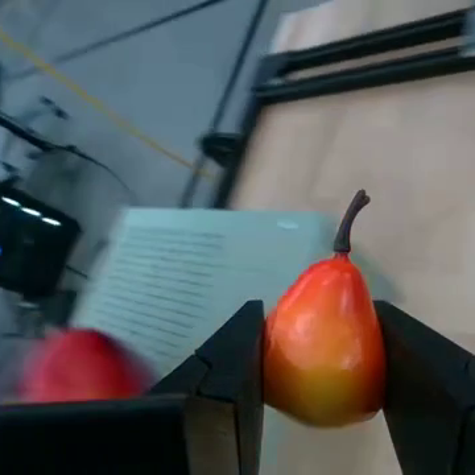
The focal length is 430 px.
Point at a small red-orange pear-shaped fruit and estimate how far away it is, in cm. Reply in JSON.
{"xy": [326, 335], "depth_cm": 8.5}
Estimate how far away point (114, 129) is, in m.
2.647
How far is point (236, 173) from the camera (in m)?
0.586
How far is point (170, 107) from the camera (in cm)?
238.4
